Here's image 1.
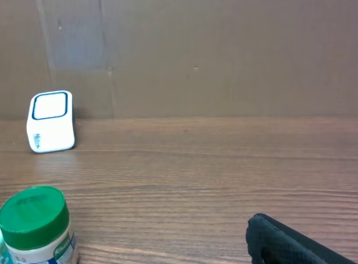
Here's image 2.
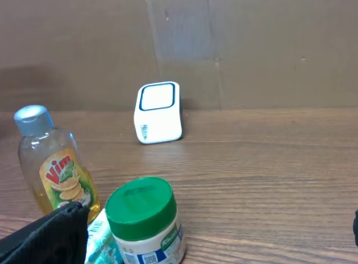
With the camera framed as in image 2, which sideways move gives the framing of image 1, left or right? right
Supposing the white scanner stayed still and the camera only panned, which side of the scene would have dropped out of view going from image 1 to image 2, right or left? right
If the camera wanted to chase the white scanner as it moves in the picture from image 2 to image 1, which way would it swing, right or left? left
